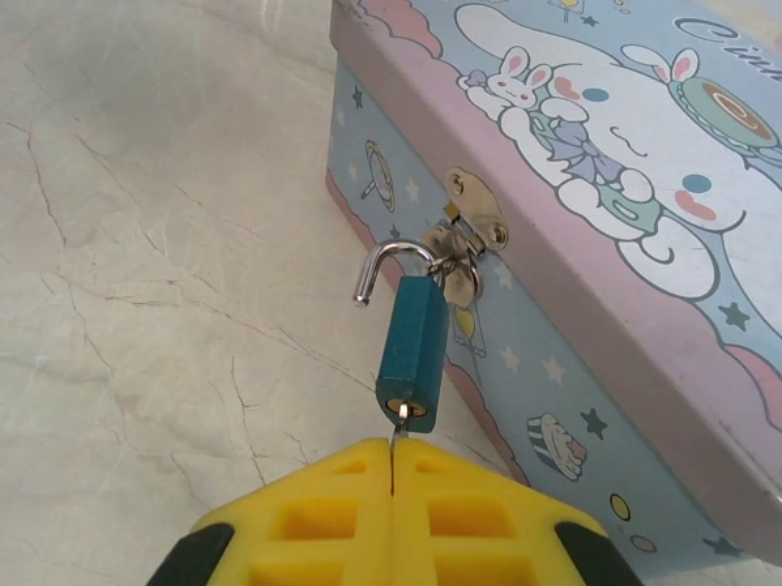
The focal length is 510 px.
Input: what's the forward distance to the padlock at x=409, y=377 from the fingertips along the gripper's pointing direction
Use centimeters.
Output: Around 0.8 cm
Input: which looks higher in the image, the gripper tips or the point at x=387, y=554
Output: The gripper tips
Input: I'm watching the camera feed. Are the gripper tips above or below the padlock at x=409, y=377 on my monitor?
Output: Below
